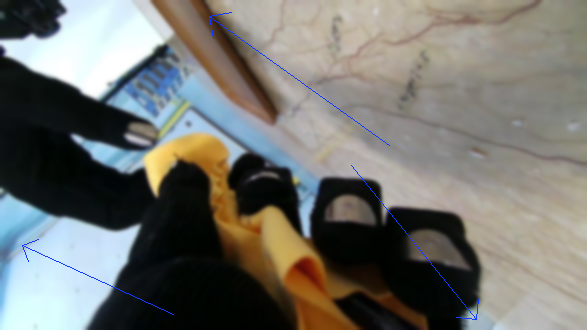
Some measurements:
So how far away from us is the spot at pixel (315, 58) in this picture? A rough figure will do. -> 18 cm
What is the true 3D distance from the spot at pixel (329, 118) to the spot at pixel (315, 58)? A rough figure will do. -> 7 cm
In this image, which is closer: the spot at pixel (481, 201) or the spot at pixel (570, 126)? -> The spot at pixel (570, 126)
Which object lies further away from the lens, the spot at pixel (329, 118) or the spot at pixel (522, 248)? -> The spot at pixel (329, 118)
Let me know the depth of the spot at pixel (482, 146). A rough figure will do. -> 13 cm
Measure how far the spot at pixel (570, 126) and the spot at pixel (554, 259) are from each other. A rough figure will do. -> 11 cm
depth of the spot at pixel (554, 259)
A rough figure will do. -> 14 cm
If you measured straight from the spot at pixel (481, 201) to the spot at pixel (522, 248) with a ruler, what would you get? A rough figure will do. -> 4 cm
